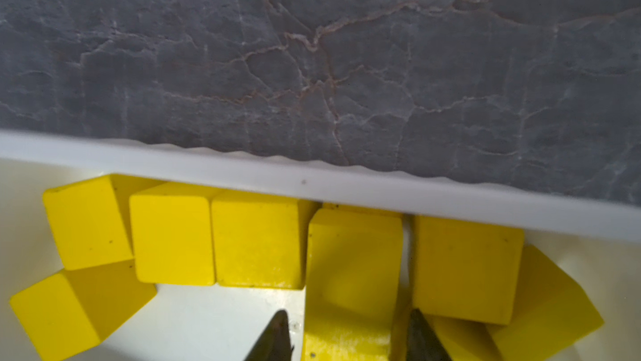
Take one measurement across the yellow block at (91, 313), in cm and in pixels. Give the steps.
True size: about 2.8 cm
Edge pixels: (69, 270), (105, 338)
Size in pixels = sqrt((105 - 69)^2 + (338 - 270)^2) = 77 px
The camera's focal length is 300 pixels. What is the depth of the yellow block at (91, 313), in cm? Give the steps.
Depth = focal length * true size / size in pixels = 300 * 2.8 / 77 = 10.9 cm
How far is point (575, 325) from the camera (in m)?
0.091
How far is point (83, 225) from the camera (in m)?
0.105
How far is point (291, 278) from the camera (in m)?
0.098
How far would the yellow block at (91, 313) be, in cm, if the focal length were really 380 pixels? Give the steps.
Depth = focal length * true size / size in pixels = 380 * 2.8 / 77 = 13.8 cm
